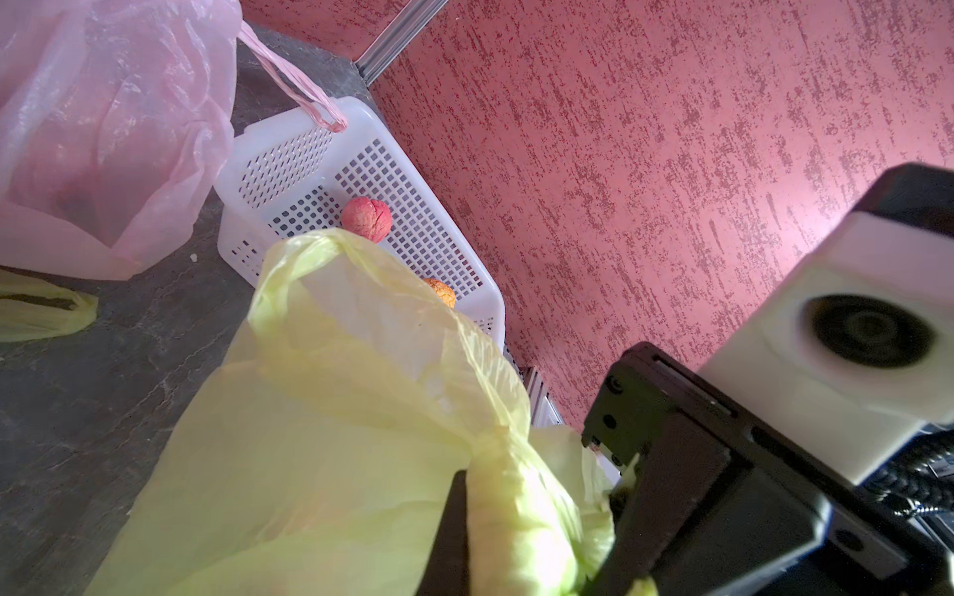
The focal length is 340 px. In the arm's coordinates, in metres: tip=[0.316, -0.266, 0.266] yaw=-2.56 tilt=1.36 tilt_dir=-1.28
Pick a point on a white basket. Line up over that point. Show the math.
White basket: pixel (296, 168)
Where the gripper would land: (147, 561)
Gap right in the picture ~ -0.054 m, after correcting for the viewing angle (in raw pixels, the point is right of the landing spot)
Gap up in the picture ~ 0.324 m
Picture right, in the arm's axes = (cos(yaw), sin(yaw)) = (cos(-2.56), sin(-2.56)) = (-0.836, -0.549)
Picture up, in the arm's axes = (-sin(yaw), cos(yaw)) = (0.549, -0.836)
Move = gap right * picture right + gap up * picture up = -0.054 * (-0.836, -0.549) + 0.324 * (0.549, -0.836) = (0.223, -0.241) m
New position = tip + move = (0.316, -0.266) + (0.223, -0.241) = (0.539, -0.507) m
Distance to move = sqrt(0.223**2 + (-0.241)**2) = 0.328 m
Lined up before the move (within 0.02 m)? 0.328 >= 0.02, so no
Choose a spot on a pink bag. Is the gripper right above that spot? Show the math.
Pink bag: pixel (117, 73)
Where the gripper would land: (147, 561)
Gap right in the picture ~ -0.156 m
Gap up in the picture ~ 0.184 m
Picture right, in the arm's axes = (cos(yaw), sin(yaw)) = (cos(-2.56), sin(-2.56)) = (-0.836, -0.549)
Picture up, in the arm's axes = (-sin(yaw), cos(yaw)) = (0.549, -0.836)
Move = gap right * picture right + gap up * picture up = -0.156 * (-0.836, -0.549) + 0.184 * (0.549, -0.836) = (0.231, -0.068) m
New position = tip + move = (0.316, -0.266) + (0.231, -0.068) = (0.547, -0.334) m
Distance to move = sqrt(0.231**2 + (-0.068)**2) = 0.241 m
Lined up (within 0.02 m)? 0.241 >= 0.02, so no
